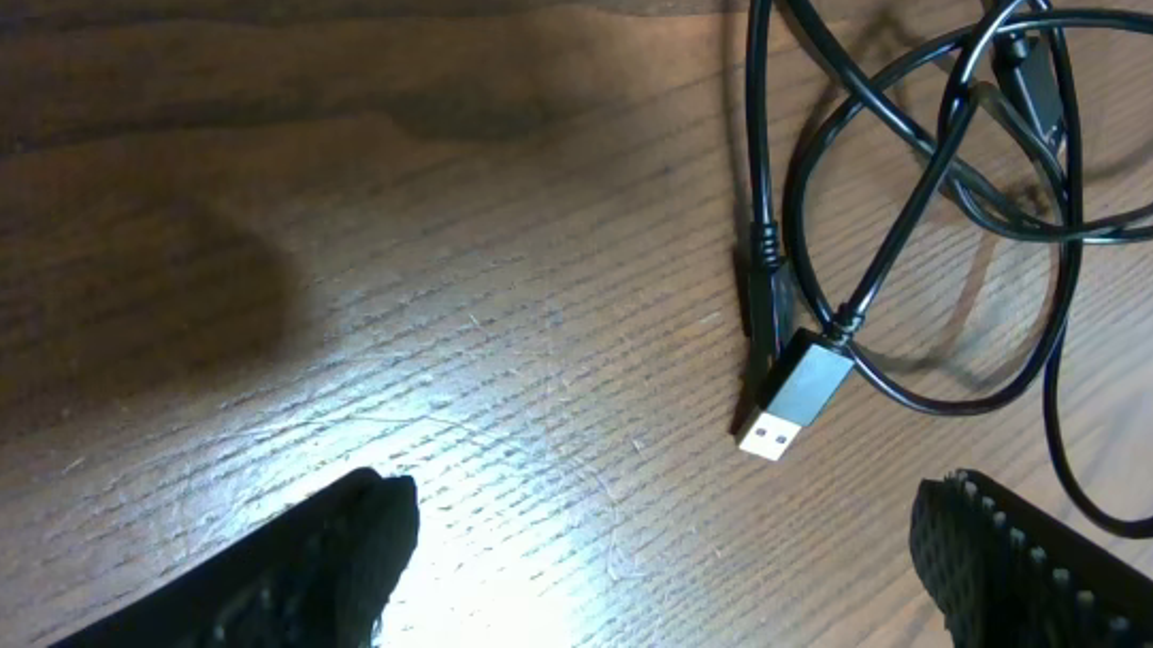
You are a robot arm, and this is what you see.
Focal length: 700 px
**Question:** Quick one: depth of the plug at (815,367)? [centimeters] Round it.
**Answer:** Around 16 cm.

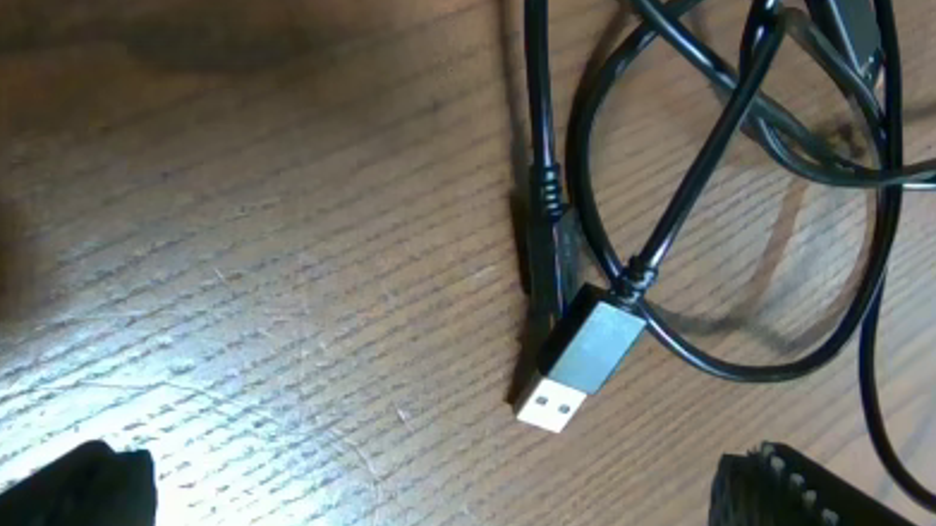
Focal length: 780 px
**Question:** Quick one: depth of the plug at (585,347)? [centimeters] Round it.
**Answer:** Around 17 cm.

